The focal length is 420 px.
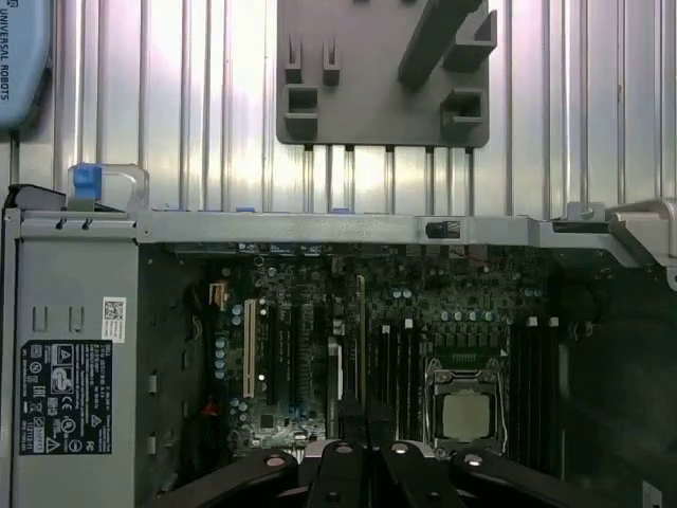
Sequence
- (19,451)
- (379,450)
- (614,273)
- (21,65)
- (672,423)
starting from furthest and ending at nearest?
(21,65) > (614,273) > (672,423) > (19,451) > (379,450)

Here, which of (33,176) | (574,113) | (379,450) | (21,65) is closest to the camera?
(379,450)

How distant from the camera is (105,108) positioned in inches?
15.71

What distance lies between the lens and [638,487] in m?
0.29

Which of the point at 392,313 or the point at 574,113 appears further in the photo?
the point at 574,113

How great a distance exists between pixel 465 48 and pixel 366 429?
35.8 cm

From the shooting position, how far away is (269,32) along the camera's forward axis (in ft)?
1.34

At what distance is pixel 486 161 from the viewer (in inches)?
16.37

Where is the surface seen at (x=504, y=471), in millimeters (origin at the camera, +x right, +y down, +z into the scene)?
(41, 52, 102)

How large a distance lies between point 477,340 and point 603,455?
0.427 ft

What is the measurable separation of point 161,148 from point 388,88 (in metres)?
0.23

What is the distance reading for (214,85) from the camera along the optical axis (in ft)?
1.32

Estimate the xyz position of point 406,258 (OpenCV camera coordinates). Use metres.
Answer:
(0.064, -0.001, 0.387)

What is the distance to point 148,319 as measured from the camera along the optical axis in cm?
25.3

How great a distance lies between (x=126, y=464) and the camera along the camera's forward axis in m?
0.23

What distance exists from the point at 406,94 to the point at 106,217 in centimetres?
29.6

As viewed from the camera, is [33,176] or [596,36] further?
[596,36]

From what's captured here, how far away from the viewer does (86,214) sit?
0.23 metres

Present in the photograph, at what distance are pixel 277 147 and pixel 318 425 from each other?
26.4cm

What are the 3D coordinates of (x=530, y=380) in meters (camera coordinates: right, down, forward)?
(0.182, 0.113, 0.392)

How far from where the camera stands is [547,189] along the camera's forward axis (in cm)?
41.8

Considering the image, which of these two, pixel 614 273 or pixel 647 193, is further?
pixel 647 193

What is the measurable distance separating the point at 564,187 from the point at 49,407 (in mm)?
460
